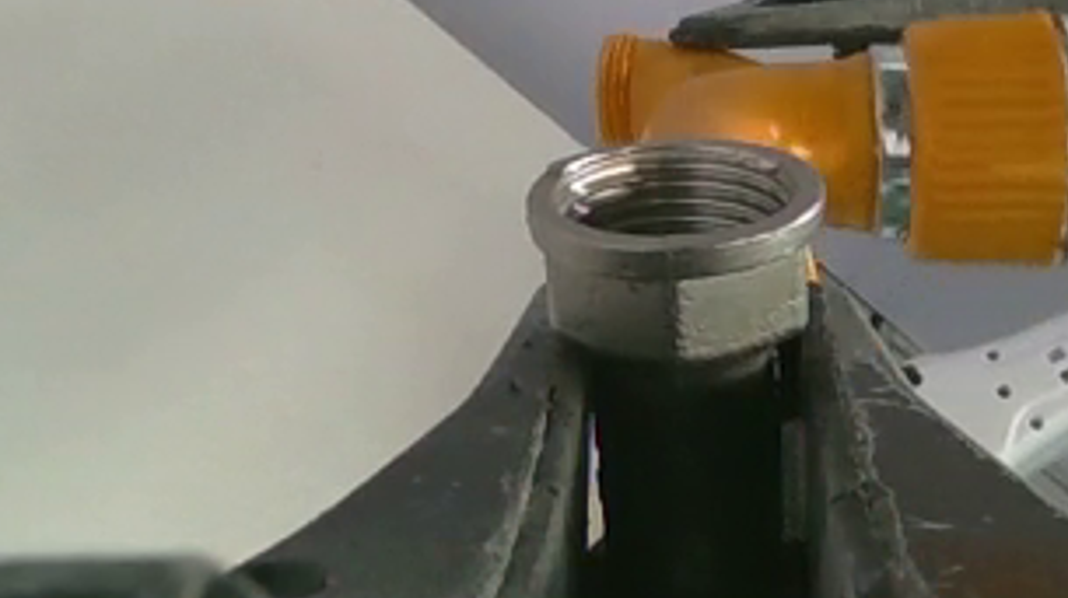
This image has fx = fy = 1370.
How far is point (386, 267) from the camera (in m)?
0.660
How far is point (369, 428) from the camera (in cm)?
58.5
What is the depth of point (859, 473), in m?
0.093
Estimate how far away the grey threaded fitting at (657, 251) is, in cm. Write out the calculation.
Real size ≈ 2.3 cm
Endpoints: (541, 251), (807, 251)
Apparent size = 807 - 541 = 266 px
Distance from the camera = focal length × real size / apparent size = 1370 × 2.3 / 266 = 11.8 cm
